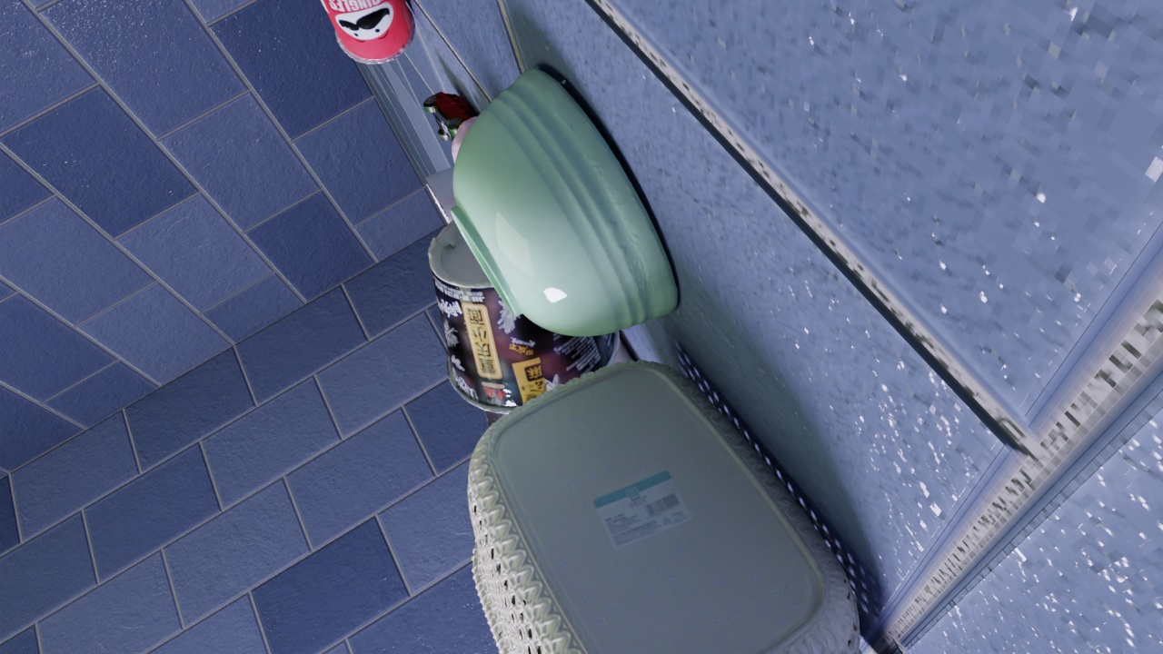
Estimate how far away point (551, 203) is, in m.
0.407
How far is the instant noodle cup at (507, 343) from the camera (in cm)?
61.8
